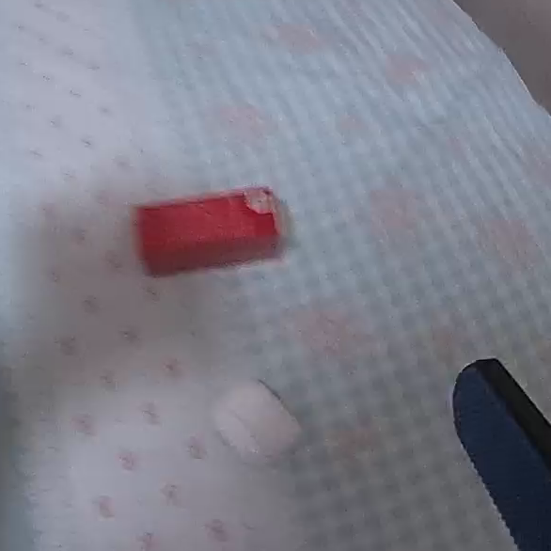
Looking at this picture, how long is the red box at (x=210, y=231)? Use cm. 10.1
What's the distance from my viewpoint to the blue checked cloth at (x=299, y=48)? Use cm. 51.3
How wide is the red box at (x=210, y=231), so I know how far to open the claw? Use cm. 5.3
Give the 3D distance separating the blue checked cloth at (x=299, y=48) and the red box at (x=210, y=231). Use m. 0.217
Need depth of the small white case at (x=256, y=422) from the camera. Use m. 0.353
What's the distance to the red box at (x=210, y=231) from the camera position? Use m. 0.389
